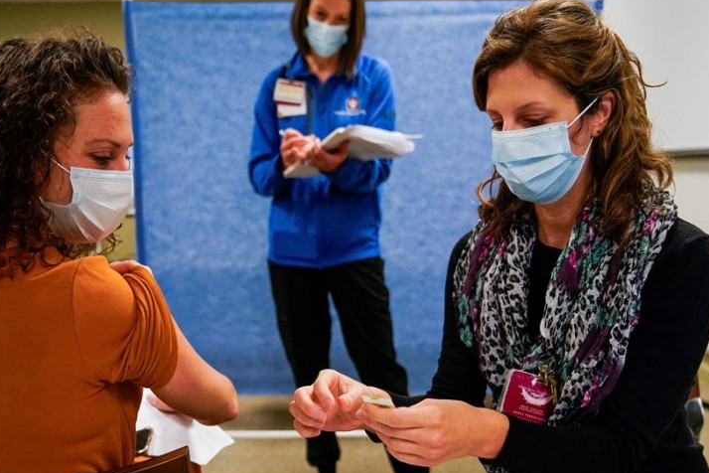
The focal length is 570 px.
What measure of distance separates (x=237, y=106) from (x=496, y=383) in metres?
1.85

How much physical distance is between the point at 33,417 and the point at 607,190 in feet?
3.16

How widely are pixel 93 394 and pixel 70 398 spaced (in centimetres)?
3

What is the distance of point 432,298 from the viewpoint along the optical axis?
8.78 feet

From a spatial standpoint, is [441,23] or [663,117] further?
[663,117]

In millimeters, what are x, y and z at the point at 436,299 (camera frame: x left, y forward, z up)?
(-382, 2678, -296)

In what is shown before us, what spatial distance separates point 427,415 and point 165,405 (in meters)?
0.59

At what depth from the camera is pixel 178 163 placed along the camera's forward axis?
2498mm

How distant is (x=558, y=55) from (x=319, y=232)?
3.56 feet

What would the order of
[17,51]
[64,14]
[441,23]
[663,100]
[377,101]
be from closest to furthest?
[17,51]
[377,101]
[441,23]
[663,100]
[64,14]

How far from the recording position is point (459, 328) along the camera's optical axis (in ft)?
3.74

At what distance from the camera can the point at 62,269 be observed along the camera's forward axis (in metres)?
0.76

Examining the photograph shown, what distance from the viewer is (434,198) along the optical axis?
2.63 meters

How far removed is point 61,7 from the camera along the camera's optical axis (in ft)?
22.2

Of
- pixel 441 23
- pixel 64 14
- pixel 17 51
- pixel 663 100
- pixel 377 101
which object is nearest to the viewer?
pixel 17 51

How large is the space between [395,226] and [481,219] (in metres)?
1.43

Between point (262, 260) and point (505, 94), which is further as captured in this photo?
point (262, 260)

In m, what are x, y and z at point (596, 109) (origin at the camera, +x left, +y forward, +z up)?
(-0.42, 1.02, 0.22)

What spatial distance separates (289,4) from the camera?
2.44m

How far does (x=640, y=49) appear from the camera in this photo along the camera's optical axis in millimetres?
3587

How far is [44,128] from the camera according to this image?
2.83 feet

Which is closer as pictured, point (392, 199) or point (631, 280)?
point (631, 280)

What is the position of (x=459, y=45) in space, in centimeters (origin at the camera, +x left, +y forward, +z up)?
(-45, 252, 83)
